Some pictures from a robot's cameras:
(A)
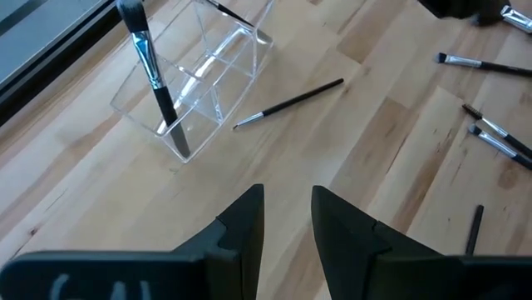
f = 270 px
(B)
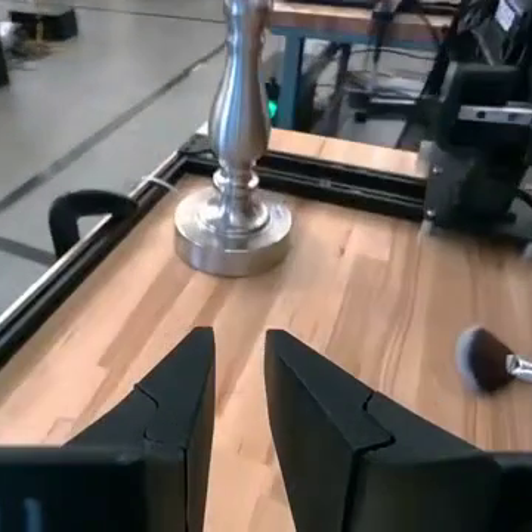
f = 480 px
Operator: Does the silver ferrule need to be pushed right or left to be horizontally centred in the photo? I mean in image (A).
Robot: right
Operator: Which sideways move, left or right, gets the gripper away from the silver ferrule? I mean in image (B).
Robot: left
